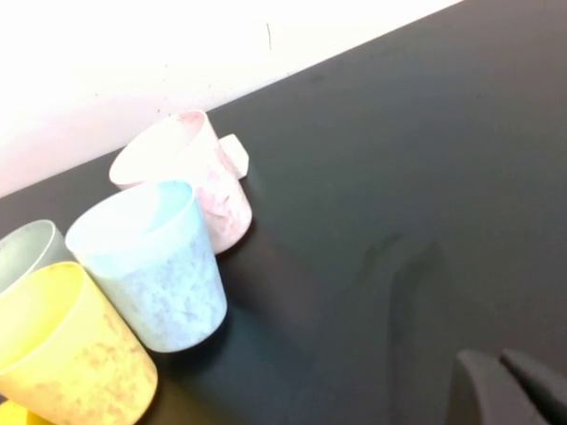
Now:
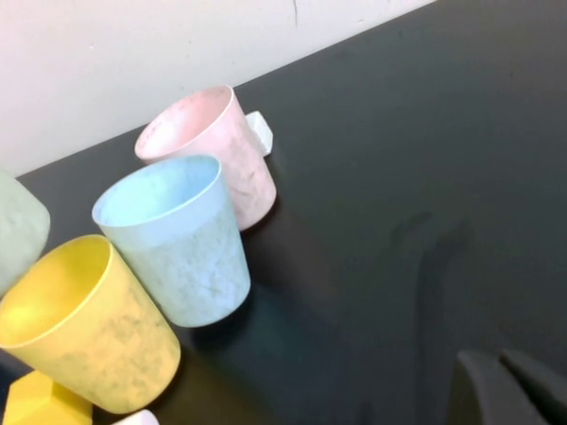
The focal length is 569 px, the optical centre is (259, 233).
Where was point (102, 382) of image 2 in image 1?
[77, 411]
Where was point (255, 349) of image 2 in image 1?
[232, 373]
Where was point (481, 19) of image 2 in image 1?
[449, 42]
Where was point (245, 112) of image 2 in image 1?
[219, 136]
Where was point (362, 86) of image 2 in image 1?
[335, 108]
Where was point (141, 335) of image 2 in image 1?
[116, 362]
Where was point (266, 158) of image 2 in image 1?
[241, 181]
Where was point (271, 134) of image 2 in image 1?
[247, 157]
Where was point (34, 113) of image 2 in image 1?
[11, 138]
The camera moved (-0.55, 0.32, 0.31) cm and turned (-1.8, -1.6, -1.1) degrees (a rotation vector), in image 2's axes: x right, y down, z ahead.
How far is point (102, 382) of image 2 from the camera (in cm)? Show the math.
Match in image 1: (77, 411)
Lens distortion: small
Corrected for the turn = (77, 411) rotated by (1.8, 1.6, 1.1) degrees = (93, 387)
Shift in x = 93 - 102 = -9 px, too small to triangulate
Depth by eye: about 29.4 cm
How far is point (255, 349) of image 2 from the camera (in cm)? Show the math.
Match in image 1: (232, 373)
Lens distortion: small
Corrected for the turn = (232, 373) rotated by (1.8, 1.6, 1.1) degrees = (246, 354)
Shift in x = 246 - 255 = -9 px, too small to triangulate
Depth by eye: about 31.3 cm
